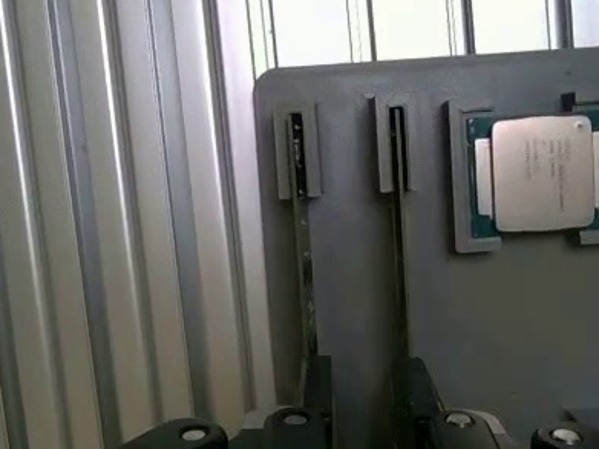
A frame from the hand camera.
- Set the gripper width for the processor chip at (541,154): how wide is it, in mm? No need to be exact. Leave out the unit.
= 38
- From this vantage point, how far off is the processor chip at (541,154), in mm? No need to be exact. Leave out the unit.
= 222
